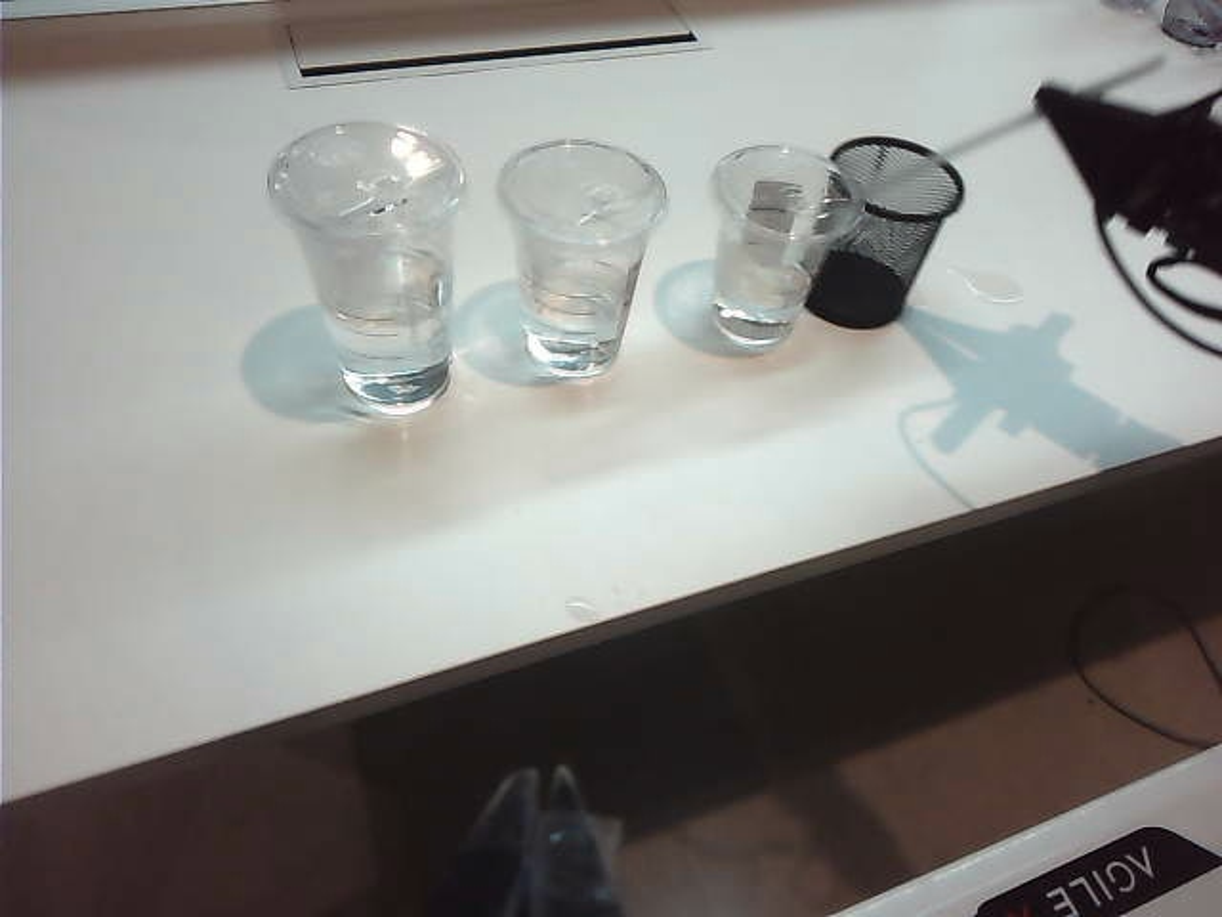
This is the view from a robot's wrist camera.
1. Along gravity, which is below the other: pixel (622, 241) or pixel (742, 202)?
It's pixel (742, 202).
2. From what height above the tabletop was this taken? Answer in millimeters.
It's 417 millimeters up.
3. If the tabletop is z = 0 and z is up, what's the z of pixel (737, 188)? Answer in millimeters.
It's 98 millimeters up.
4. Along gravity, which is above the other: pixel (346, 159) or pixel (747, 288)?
Pixel (346, 159) is higher.
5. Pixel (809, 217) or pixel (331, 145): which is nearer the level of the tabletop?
Pixel (809, 217) is lower.
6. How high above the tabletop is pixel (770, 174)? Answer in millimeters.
Its height is 104 millimeters.
